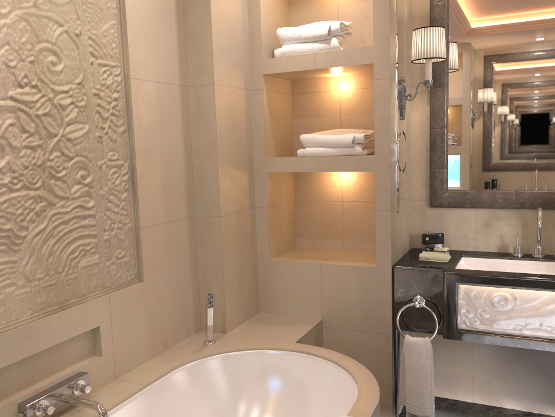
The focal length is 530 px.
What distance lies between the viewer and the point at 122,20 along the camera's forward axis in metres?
2.24

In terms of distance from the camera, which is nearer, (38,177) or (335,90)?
(38,177)

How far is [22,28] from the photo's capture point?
181 centimetres

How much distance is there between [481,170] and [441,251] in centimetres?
50

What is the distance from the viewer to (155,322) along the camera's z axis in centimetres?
244

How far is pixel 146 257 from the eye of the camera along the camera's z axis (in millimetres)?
2377

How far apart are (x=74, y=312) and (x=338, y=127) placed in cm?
179

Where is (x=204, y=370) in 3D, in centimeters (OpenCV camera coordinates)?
(-33, 73, 242)

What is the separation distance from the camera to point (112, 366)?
2191 mm

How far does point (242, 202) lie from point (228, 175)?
0.20 m

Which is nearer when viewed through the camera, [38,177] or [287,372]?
[38,177]

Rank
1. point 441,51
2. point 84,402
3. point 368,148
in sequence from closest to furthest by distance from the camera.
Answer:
point 84,402 → point 441,51 → point 368,148

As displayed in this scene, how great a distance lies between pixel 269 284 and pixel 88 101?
4.66 feet

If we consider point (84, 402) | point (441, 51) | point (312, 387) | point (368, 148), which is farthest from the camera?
point (368, 148)

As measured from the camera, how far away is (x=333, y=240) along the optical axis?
321 cm

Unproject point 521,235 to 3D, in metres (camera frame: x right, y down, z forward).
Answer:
(1.31, 0.14, 2.87)

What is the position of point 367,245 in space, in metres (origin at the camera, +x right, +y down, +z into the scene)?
(0.53, 0.22, 3.12)

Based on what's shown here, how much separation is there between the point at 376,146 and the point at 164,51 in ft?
3.63

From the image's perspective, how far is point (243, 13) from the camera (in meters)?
2.82

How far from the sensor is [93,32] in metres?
2.11

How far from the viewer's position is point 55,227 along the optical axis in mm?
1950

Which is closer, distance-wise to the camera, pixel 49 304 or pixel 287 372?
pixel 49 304

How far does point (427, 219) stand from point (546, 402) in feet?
3.77
